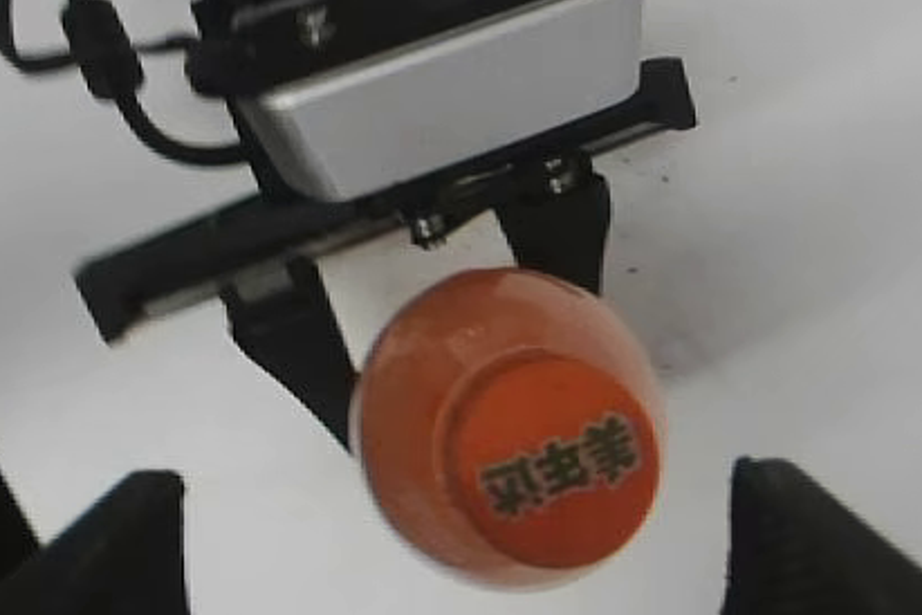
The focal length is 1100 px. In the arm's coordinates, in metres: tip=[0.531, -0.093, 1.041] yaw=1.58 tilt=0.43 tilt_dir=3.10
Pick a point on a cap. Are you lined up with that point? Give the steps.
Cap: pixel (550, 454)
Spot straight below the gripper: (457, 512)
Offset right in the picture ≈ 0.012 m
Offset up in the picture ≈ 0.008 m
Picture right, in the arm's axes = (cos(yaw), sin(yaw)) = (cos(1.58), sin(1.58)) = (-0.009, 1.000)
Picture up, in the arm's axes = (-sin(yaw), cos(yaw)) = (-1.000, -0.009)
Move = offset right × picture right + offset up × picture up = 0.012 × (-0.009, 1.000) + 0.008 × (-1.000, -0.009) = (-0.008, 0.012) m
Goal = tip + move = (0.531, -0.093) + (-0.008, 0.012) = (0.523, -0.081) m
Distance to move = √((-0.008)² + 0.012²) = 0.014 m
Lined up (within 0.02 m)? 0.014 < 0.02, so yes
